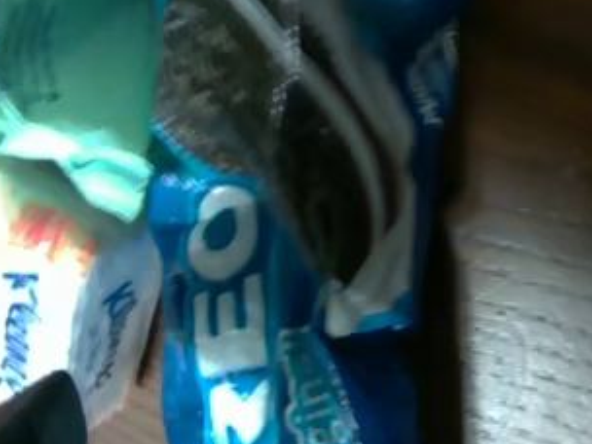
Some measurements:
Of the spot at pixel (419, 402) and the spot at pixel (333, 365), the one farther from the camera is the spot at pixel (419, 402).
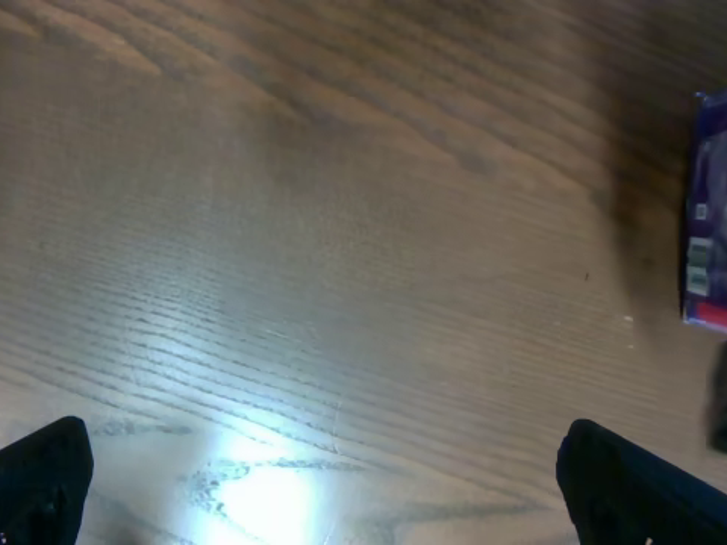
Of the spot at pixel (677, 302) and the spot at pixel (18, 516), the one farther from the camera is the spot at pixel (677, 302).
